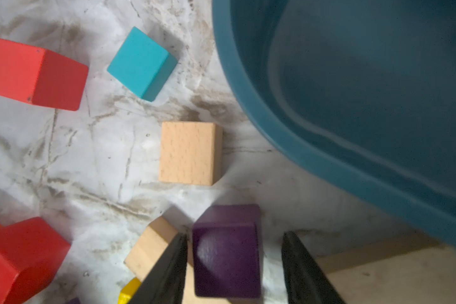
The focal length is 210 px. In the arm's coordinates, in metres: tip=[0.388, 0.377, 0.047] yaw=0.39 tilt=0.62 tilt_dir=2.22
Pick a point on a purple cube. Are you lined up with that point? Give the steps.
Purple cube: at (226, 231)
Going straight down, the gripper lands at: (236, 244)
Offset right in the picture ~ -0.003 m
Offset up in the picture ~ 0.009 m
Picture right, in the arm's axes = (cos(yaw), sin(yaw)) = (cos(0.39), sin(0.39)) = (0.925, 0.380)
Picture up, in the arm's axes = (-sin(yaw), cos(yaw)) = (-0.380, 0.925)
Move = offset right * picture right + offset up * picture up = -0.003 * (0.925, 0.380) + 0.009 * (-0.380, 0.925) = (-0.006, 0.007) m
Goal = tip + move = (0.388, 0.377) + (-0.006, 0.007) = (0.382, 0.384) m
Distance to move = sqrt((-0.006)**2 + 0.007**2) = 0.009 m
Lined up (within 0.02 m)? 0.009 < 0.02, so yes
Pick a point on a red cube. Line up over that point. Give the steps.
Red cube: at (26, 73)
Going straight down, the gripper lands at: (236, 244)
Offset right in the picture ~ -0.116 m
Offset up in the picture ~ 0.077 m
Picture right, in the arm's axes = (cos(yaw), sin(yaw)) = (cos(0.39), sin(0.39)) = (0.925, 0.380)
Picture up, in the arm's axes = (-sin(yaw), cos(yaw)) = (-0.380, 0.925)
Move = offset right * picture right + offset up * picture up = -0.116 * (0.925, 0.380) + 0.077 * (-0.380, 0.925) = (-0.137, 0.027) m
Goal = tip + move = (0.388, 0.377) + (-0.137, 0.027) = (0.251, 0.404) m
Distance to move = sqrt((-0.137)**2 + 0.027**2) = 0.140 m
Already lined up (within 0.02 m)? 0.140 >= 0.02, so no
